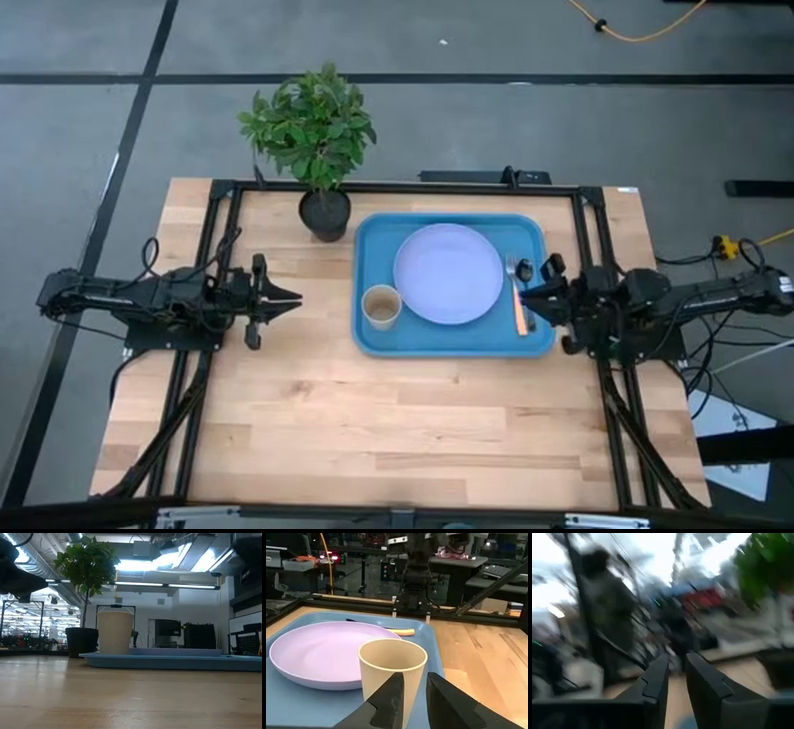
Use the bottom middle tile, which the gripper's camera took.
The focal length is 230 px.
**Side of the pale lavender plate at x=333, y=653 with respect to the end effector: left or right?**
It's left for the pale lavender plate at x=333, y=653.

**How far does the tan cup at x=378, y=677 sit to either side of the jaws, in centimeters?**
My estimate is 2.7 cm left.

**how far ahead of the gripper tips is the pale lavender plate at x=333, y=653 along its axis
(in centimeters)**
36.6 cm ahead.

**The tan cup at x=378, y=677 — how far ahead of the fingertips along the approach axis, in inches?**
About 5.1 in along the axis.

